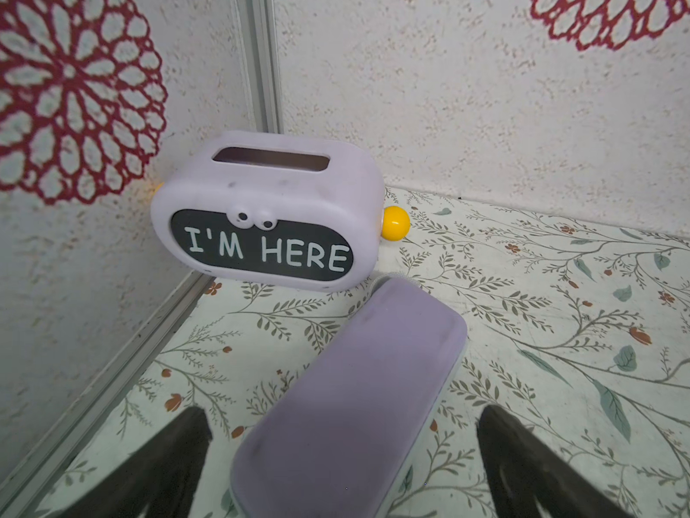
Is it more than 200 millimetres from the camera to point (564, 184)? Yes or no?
Yes
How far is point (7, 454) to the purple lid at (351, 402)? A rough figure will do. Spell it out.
Two hundred forty-eight millimetres
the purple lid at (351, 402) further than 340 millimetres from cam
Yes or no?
No
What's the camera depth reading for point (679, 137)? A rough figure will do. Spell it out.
Three hundred sixteen millimetres
